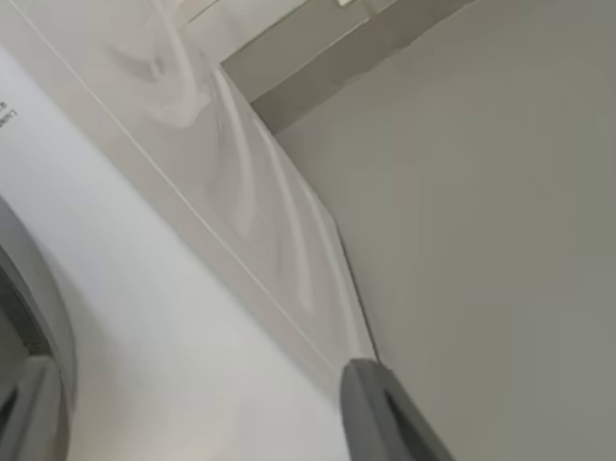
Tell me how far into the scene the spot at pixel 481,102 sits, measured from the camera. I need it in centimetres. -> 104.2 centimetres
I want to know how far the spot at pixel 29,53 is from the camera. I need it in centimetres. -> 38.9 centimetres
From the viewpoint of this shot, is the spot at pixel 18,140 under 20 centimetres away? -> No
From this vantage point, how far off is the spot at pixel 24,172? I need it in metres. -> 0.399 metres
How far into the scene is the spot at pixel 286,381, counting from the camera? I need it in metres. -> 0.522 metres
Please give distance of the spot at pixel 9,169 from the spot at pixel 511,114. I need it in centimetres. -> 73.1 centimetres
